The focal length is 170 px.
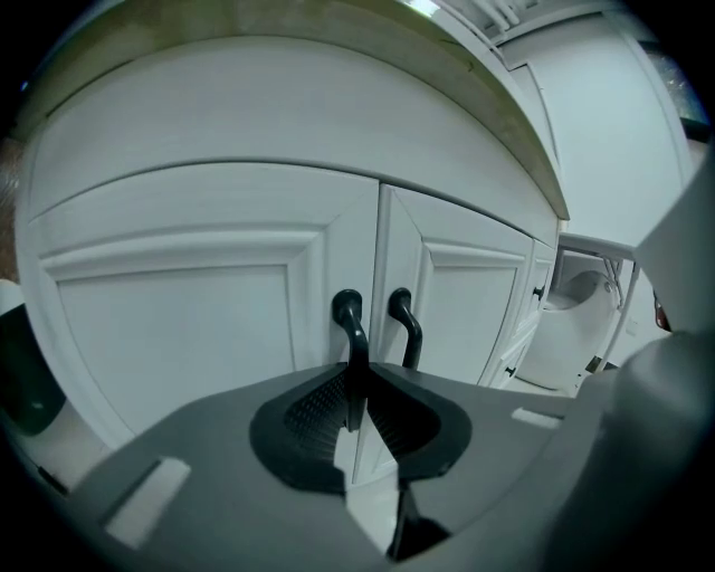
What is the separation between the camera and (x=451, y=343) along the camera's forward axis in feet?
0.53

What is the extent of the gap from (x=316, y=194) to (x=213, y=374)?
136mm

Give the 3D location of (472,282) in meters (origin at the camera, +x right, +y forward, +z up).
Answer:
(0.111, 0.147, 0.002)

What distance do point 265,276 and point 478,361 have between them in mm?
300

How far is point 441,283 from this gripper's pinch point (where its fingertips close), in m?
0.08

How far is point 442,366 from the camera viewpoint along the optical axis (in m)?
0.17

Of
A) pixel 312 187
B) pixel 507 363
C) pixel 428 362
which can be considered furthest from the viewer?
pixel 507 363

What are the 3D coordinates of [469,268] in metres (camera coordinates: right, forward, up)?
(0.103, 0.139, 0.014)

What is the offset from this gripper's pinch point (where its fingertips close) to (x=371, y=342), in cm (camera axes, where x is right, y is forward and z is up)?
(0.1, 0.3, 1.3)

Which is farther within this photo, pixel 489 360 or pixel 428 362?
pixel 489 360

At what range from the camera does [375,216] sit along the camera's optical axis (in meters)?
0.09

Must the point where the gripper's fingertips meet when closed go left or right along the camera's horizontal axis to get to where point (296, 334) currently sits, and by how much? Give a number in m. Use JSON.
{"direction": "left", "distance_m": 0.048}

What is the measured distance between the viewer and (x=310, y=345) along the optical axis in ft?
0.36

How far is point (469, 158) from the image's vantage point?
0.341 ft

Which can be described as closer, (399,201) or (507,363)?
(399,201)

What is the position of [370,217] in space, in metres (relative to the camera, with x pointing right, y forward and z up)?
(0.007, 0.089, 0.037)

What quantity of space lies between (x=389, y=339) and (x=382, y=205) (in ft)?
0.29

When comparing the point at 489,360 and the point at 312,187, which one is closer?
the point at 312,187

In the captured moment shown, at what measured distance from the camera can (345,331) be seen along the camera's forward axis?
0.347 feet

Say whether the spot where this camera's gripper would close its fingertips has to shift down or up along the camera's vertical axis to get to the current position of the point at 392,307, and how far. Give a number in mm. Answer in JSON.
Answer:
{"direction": "up", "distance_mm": 38}

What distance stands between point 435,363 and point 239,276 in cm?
18.7

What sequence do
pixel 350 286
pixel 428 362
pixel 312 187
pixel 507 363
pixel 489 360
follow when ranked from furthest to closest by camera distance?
pixel 507 363 > pixel 489 360 > pixel 428 362 > pixel 350 286 > pixel 312 187

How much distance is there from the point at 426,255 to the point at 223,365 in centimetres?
14.9

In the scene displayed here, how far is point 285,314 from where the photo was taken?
0.10 m

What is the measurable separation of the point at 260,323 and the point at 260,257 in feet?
0.16

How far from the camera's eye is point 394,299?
108 mm

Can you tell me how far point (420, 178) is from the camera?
0.306 feet
